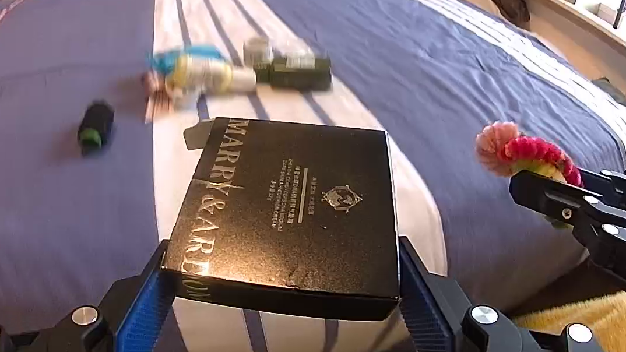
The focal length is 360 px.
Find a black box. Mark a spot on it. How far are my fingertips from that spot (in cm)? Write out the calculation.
Where the fingertips would meet: pixel (286, 246), depth ~ 13.1 cm
Black box: pixel (286, 220), depth ~ 10.9 cm
Forward = object depth - fingertip depth = 10.9 - 13.1 = -2.2 cm
Right of the fingertips ~ 0.0 cm
Down from the fingertips ~ -1.4 cm
Total distance = sqrt(forward**2 + right**2 + down**2) = sqrt((-2.2)**2 + 0.0**2 + (-1.4)**2) = 2.6 cm
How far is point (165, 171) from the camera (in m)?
0.26
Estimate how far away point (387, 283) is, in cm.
9.4
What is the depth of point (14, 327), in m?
0.17
